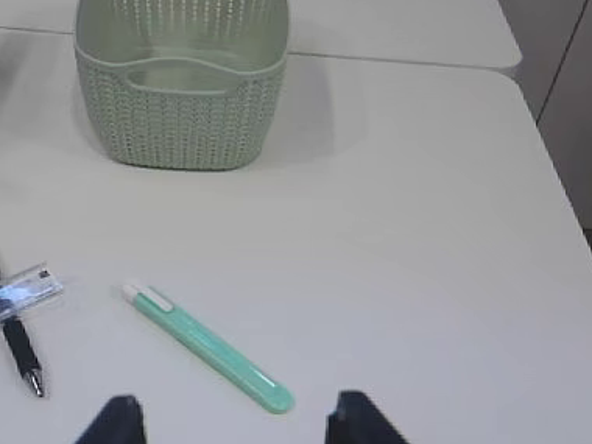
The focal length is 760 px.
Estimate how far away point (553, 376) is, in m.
0.46
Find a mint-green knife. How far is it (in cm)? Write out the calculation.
Location: (207, 346)
Opposite edges: (128, 285), (289, 409)
Size in the image = √((289 - 128)² + (409 - 285)²) = 203 px
True size ≈ 12.6 cm
Depth = focal length · true size / size in the image = 760 · 12.6 / 203 = 47.2 cm
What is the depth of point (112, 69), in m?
0.51
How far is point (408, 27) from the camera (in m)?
0.77
